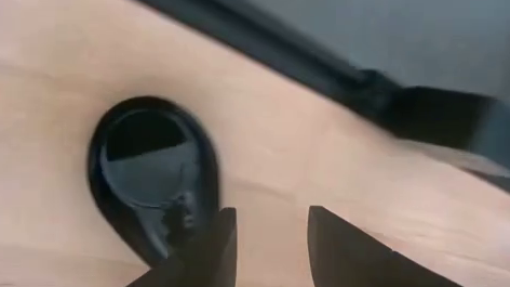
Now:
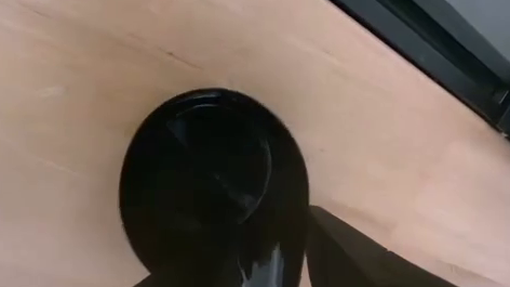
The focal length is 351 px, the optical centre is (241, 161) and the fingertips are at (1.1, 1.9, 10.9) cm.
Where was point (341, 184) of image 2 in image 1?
[242, 164]
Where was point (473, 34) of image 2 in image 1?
[326, 53]
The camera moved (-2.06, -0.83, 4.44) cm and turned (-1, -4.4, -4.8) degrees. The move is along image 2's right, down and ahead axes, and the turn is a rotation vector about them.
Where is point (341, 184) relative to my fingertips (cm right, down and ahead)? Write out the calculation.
In image 1: (242, 164)
Lens distortion: small
Corrected for the turn = (242, 164) rotated by (1, 4.4, 4.8) degrees = (269, 159)
Disparity in x = 269 - 341 = -72 px
Pixels from centre = 269 - 241 = 28 px
Depth = (focal length * move right - pixels from centre * move ahead) / disparity = (351 * (-2.06) - 28 * 4.44) / (-72) = (-723.06 - 124.32) / (-72) = -847.38 / (-72) = 11.8 cm
Right of the camera = (x - centre x) * depth / focal length = (341 - 241) * 11.8 / 351 = 3.4 cm
Down from the camera = (y - centre y) * depth / focal length = (184 - 161) * 11.8 / 351 = 0.8 cm
From the fingertips = (right, down, depth) - fingertips = (3.4, 0.8, 11.8) - (1.1, 1.9, 10.9) = (2.3, -1.1, 0.9) cm
Is that point where the fingertips would close? maybe
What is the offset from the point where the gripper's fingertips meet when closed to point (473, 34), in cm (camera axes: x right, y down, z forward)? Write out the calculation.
In image 1: (326, 53)
Lens distortion: small
Corrected for the turn = (326, 53) rotated by (1, 4.4, 4.8) degrees = (365, 53)
Disparity in x = 365 - 473 = -108 px
Pixels from centre = 365 - 241 = 124 px
Depth = (focal length * move right - pixels from centre * move ahead) / disparity = (351 * (-2.06) - 124 * 4.44) / (-108) = (-723.06 - 550.56) / (-108) = -1273.62 / (-108) = 11.8 cm
Right of the camera = (x - centre x) * depth / focal length = (473 - 241) * 11.8 / 351 = 7.8 cm
Down from the camera = (y - centre y) * depth / focal length = (34 - 161) * 11.8 / 351 = -4.3 cm
From the fingertips = (right, down, depth) - fingertips = (7.8, -4.3, 11.8) - (1.1, 1.9, 10.9) = (6.7, -6.2, 0.9) cm
Is that point where the fingertips would close? no
